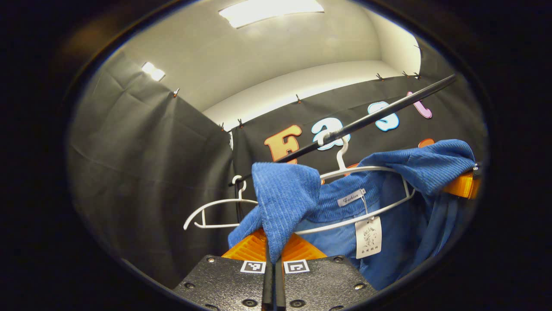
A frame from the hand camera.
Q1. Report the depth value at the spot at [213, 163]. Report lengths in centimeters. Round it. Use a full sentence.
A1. The spot at [213, 163] appears at a camera distance of 80 centimetres.

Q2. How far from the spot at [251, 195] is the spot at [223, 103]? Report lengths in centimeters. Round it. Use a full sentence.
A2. The spot at [251, 195] lies at a distance from the spot at [223, 103] of about 174 centimetres.

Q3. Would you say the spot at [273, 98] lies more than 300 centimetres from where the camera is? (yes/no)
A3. no

